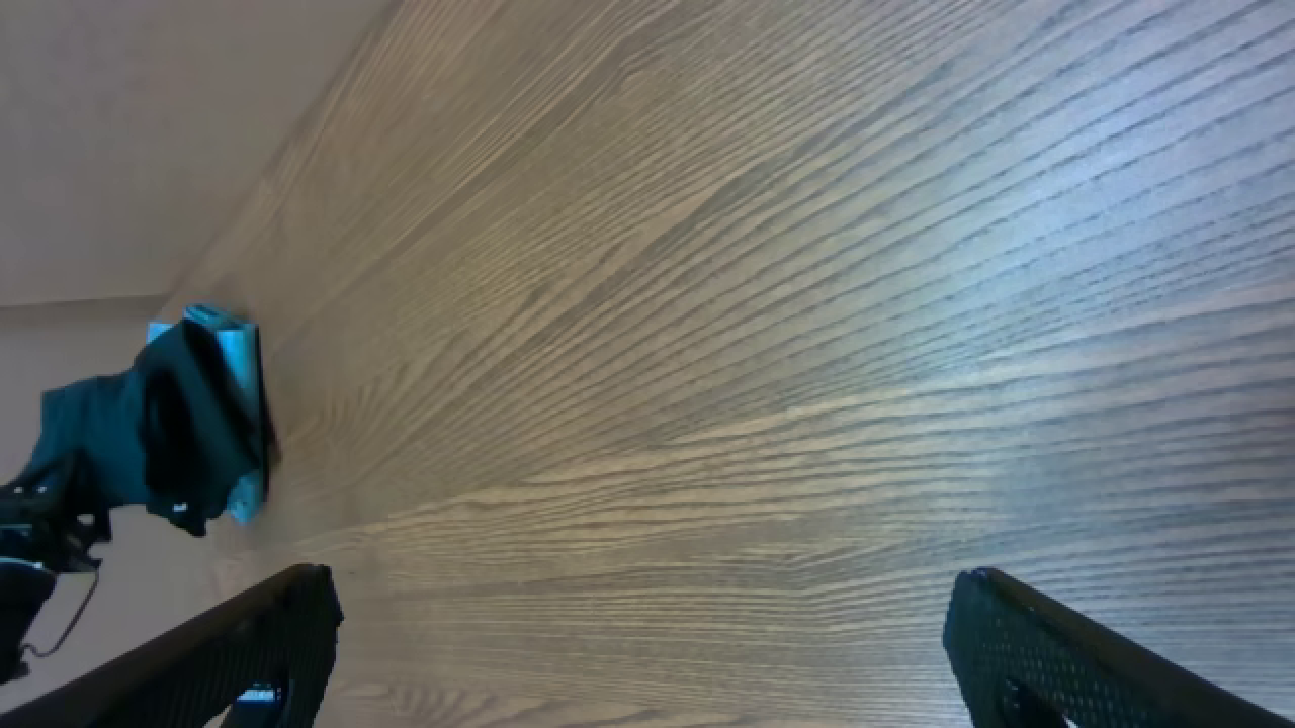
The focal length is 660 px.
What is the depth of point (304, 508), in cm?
72.3
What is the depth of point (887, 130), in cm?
28.3
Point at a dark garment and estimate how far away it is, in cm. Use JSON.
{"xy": [154, 423], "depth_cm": 69.3}
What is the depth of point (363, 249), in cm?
56.9
